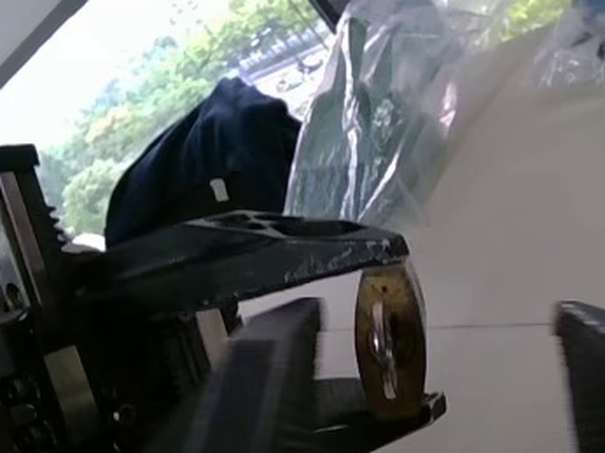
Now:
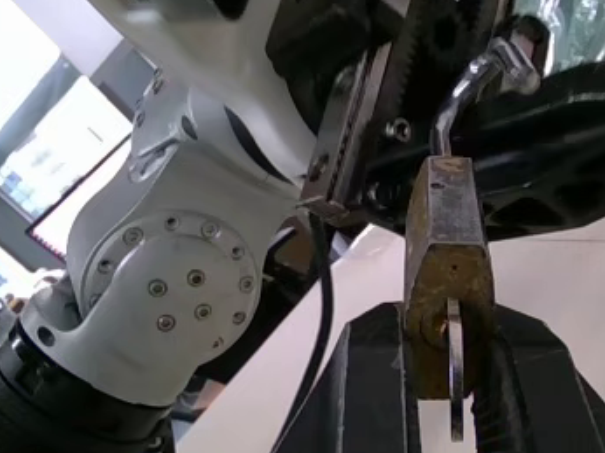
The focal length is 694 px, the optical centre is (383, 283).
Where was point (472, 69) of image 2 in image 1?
moved
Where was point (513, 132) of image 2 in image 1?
moved
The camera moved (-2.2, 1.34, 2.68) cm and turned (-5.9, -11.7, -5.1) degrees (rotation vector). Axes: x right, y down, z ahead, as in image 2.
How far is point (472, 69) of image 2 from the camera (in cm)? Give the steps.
Match in image 1: it moved, so can't triangulate
Estimated depth ≈ 13.5 cm
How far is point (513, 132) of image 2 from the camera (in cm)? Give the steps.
Match in image 1: it moved, so can't triangulate
Estimated depth ≈ 11.9 cm
